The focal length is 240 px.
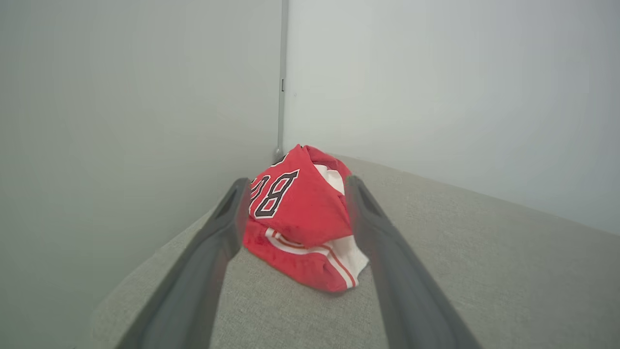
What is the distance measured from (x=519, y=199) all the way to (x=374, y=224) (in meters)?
0.704

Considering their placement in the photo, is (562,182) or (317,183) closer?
(317,183)

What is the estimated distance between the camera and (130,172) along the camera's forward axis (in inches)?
15.48

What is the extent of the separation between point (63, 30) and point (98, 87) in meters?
0.075

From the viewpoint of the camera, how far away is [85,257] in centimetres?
36.2

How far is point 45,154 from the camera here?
285 millimetres

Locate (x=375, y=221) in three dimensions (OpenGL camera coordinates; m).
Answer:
(0.022, -0.017, -0.078)

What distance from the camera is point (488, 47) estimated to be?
0.494m

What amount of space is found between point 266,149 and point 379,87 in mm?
377

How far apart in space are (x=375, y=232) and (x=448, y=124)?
61.9 cm

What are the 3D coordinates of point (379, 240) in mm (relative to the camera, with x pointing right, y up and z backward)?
(22, -22, -72)

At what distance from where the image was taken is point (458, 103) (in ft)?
1.832

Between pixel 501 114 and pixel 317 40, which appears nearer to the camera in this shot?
pixel 501 114

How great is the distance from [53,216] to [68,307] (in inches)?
6.50

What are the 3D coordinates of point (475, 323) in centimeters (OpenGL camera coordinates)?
(15.9, -14.6, -21.7)

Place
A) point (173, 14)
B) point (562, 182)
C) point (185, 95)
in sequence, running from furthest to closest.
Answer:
point (562, 182), point (185, 95), point (173, 14)

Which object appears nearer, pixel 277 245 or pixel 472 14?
pixel 277 245

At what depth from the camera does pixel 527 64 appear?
0.474 meters

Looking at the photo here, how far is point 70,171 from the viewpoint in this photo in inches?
12.42

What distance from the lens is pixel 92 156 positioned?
335 millimetres

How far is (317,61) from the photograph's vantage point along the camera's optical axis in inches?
26.46

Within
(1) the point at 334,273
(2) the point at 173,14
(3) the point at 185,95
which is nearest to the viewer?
(1) the point at 334,273

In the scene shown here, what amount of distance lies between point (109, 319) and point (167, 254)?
0.083 metres
